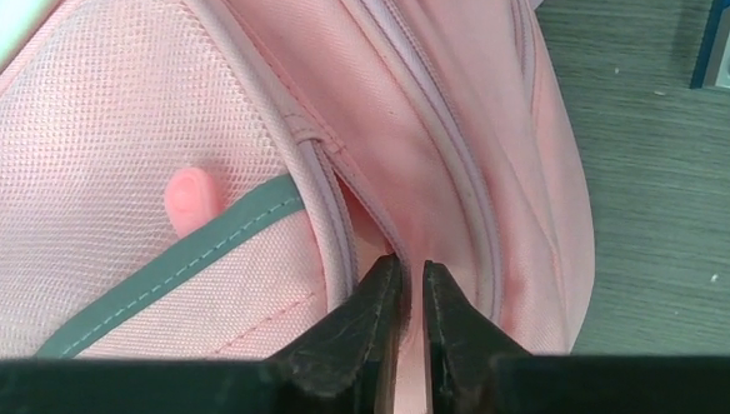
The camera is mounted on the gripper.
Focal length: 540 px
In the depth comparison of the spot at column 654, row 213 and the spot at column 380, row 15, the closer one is the spot at column 380, row 15.
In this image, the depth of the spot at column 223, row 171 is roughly 15.1 cm.
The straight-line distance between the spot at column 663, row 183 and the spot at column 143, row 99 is 21.7 cm.
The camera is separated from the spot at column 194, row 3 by 14.8 cm.
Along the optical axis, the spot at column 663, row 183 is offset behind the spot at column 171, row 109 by 8.2 cm.
